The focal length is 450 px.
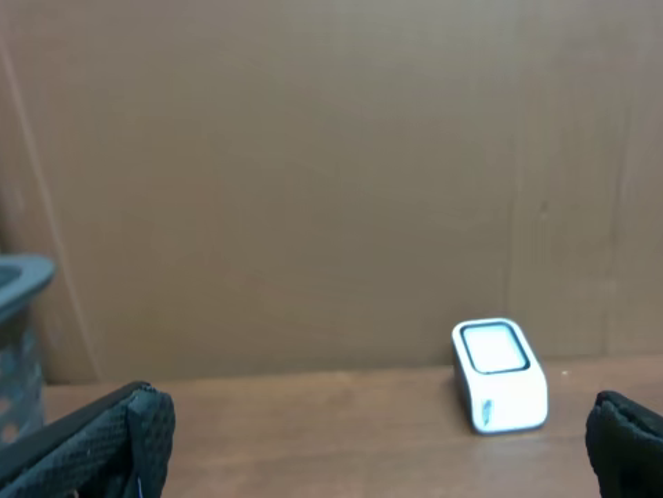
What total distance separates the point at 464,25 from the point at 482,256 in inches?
11.68

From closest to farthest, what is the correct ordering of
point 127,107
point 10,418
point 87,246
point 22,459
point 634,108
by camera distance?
point 22,459
point 10,418
point 634,108
point 127,107
point 87,246

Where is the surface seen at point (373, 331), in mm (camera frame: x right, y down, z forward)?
(64, 123, 668)

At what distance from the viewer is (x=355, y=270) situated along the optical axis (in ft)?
2.105

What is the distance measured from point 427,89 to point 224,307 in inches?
16.63

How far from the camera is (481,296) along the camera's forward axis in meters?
0.629

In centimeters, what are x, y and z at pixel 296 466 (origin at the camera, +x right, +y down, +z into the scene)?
(-3.8, 24.1, 49.9)

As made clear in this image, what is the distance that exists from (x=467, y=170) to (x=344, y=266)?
0.214 metres

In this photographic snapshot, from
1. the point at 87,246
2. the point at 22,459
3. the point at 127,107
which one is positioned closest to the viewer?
the point at 22,459

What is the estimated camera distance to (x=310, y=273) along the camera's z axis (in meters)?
0.652

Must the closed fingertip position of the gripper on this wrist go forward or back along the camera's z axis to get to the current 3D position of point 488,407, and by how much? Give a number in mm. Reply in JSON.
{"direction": "forward", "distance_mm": 400}

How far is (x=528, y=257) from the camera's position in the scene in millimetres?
602

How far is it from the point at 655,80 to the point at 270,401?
64.6 cm

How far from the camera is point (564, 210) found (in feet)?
1.892

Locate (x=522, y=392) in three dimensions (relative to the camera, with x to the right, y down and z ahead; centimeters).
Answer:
(21.8, 16.3, 49.0)

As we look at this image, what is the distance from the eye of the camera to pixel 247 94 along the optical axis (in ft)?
1.919

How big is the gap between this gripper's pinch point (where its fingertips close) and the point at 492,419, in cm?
46.9

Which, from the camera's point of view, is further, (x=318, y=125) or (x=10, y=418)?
(x=318, y=125)

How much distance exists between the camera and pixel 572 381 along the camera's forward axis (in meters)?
0.577

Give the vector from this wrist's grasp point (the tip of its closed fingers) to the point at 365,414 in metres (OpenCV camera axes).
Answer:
(0.035, 0.177, 0.475)

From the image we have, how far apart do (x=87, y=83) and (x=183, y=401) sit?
0.440 m

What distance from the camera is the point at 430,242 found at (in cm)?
61.4

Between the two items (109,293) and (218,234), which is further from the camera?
(109,293)

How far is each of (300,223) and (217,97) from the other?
19.3 centimetres

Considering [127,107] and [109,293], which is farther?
[109,293]

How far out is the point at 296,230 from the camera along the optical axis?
2.082 feet

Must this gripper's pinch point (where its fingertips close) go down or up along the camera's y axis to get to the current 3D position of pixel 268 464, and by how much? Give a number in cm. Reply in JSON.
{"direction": "down", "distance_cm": 20.6}
